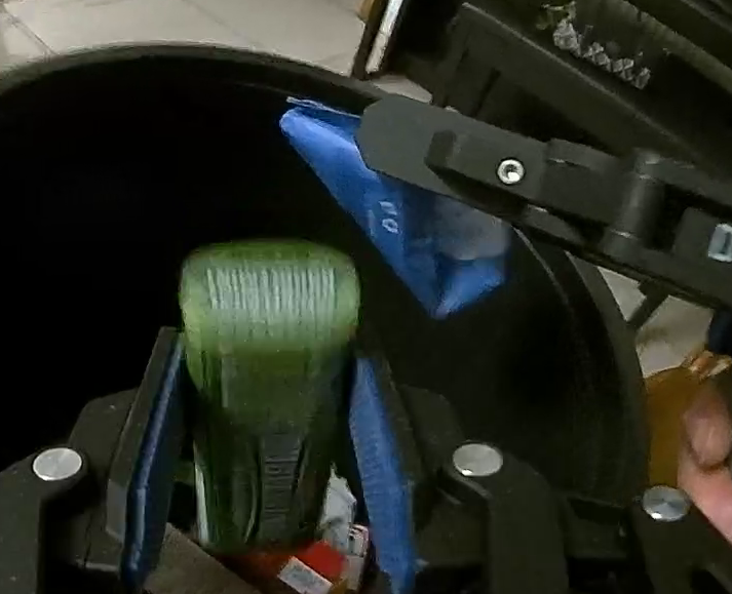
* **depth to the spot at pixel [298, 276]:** 11.2 centimeters
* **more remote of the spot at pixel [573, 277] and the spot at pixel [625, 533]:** the spot at pixel [573, 277]
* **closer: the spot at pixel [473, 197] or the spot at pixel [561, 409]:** the spot at pixel [473, 197]
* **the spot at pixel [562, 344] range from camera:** 25.2 centimeters
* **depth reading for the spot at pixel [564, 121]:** 139.5 centimeters
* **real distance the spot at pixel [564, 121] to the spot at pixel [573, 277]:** 126.4 centimeters
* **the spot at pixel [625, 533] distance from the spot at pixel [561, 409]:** 16.3 centimeters
